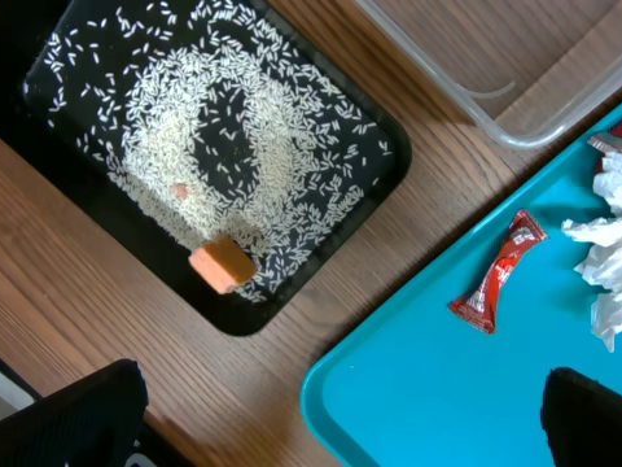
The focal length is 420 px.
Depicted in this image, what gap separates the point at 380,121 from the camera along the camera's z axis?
0.29 m

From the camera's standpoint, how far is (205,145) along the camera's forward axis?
12.38 inches

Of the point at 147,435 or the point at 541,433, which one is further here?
the point at 147,435

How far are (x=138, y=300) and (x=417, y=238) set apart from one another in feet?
0.77

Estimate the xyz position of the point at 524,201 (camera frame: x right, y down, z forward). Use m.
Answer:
(0.144, -0.021, 0.272)

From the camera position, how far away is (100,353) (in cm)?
37.9

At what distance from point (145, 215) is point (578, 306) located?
329 mm

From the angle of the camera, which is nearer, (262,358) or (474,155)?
(474,155)

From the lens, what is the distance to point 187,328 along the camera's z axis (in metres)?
0.36

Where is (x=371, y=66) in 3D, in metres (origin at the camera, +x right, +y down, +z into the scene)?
(0.041, -0.113, 0.283)

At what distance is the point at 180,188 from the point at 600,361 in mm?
336

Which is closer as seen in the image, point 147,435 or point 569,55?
point 569,55

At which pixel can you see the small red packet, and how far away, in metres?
(498, 271), 0.285 metres

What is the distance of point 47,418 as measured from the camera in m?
0.07

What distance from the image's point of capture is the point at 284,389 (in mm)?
352

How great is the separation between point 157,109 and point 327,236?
0.508 feet

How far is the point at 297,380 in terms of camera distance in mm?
348

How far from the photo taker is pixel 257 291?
0.33 metres
